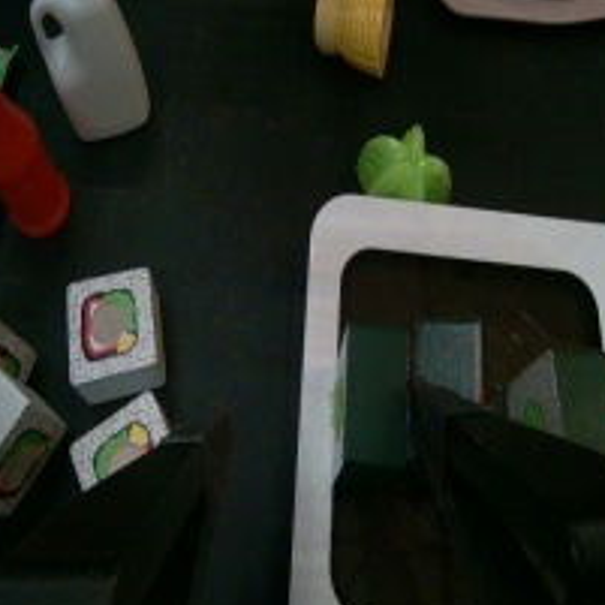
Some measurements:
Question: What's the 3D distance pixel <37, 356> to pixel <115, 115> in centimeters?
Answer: 9.7 centimeters

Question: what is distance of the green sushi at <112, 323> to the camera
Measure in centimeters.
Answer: 19.9 centimeters

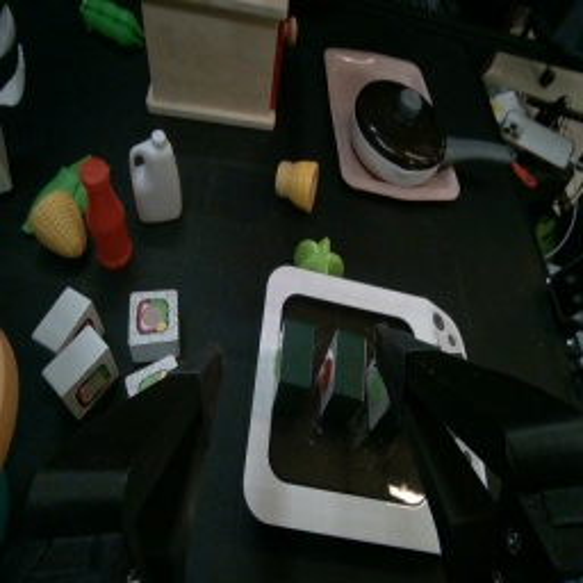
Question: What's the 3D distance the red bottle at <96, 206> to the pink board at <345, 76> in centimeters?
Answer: 36.7 centimeters

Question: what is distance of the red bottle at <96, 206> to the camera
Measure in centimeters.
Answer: 26.3 centimeters

